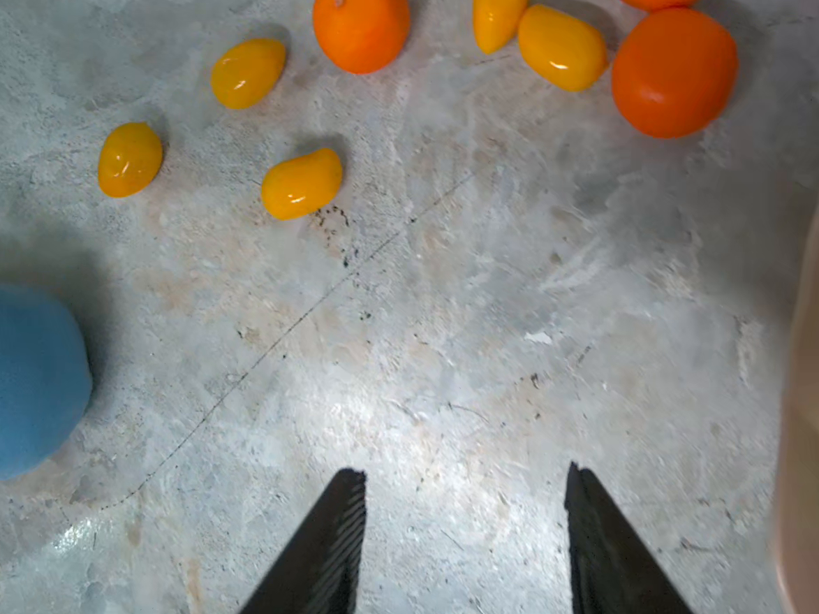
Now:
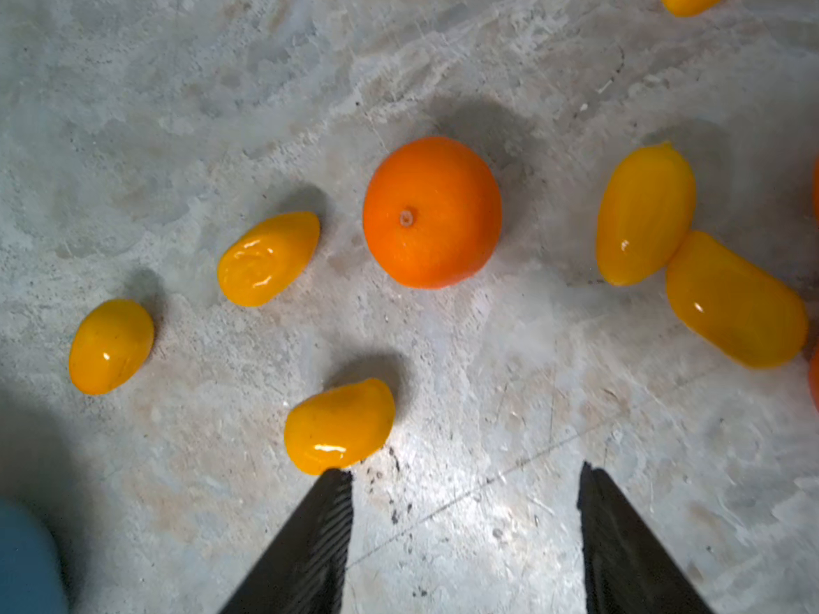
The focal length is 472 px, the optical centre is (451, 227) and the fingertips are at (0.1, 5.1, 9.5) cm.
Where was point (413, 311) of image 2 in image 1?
[355, 105]
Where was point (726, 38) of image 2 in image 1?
out of view
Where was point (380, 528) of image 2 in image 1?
[335, 272]
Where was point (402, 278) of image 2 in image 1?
[340, 58]
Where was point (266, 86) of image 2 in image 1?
out of view
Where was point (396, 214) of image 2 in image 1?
[332, 0]
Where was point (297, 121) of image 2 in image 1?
out of view
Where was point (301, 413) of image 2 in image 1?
[274, 171]
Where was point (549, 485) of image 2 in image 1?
[454, 215]
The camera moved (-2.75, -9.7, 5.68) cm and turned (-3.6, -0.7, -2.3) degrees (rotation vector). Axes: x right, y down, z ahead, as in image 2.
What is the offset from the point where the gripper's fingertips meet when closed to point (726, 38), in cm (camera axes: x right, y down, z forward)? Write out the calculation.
Match in image 1: out of view, so can't triangulate
Depth by eye ~ 13.8 cm
Right of the camera ~ 8.0 cm
Down from the camera ~ -5.2 cm
From the fingertips = (right, down, depth) - fingertips = (8.0, -5.2, 13.8) - (0.1, 5.1, 9.5) = (7.9, -10.3, 4.3) cm
Between the fingers? no
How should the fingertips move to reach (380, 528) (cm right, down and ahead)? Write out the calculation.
Match in image 1: (335, 272)
Lens distortion: small
Without the rotation = (335, 272) rotated by (3.6, 0.7, 2.3) degrees = (340, 238)
Disparity in y = 238 - 528 = -290 px
Pixels from centre = 238 - 227 = 11 px
Depth = (focal length * move down - pixels from centre * move ahead) / disparity = (472 * (-9.7) - 11 * 5.68) / (-290) = (-4578.4 - 62.48) / (-290) = -4640.88 / (-290) = 16.0 cm
Right of the camera ~ -2.4 cm
Down from the camera ~ 9.6 cm
From the fingertips = (right, down, depth) - fingertips = (-2.4, 9.6, 16.0) - (0.1, 5.1, 9.5) = (-2.5, 4.5, 6.5) cm
Between the fingers? no
